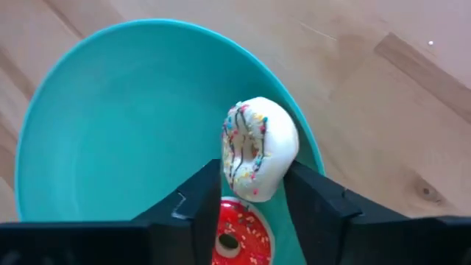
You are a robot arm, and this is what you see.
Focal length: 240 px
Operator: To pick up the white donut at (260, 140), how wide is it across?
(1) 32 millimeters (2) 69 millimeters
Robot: 1
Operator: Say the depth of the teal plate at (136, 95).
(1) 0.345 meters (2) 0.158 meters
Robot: 2
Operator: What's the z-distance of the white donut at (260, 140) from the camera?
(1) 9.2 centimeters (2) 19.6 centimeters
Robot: 1
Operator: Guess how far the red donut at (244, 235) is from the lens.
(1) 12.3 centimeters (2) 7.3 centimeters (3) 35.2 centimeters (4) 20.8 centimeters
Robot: 1
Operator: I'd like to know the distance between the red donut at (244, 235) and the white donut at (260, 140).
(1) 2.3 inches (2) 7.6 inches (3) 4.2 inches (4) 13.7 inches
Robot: 1
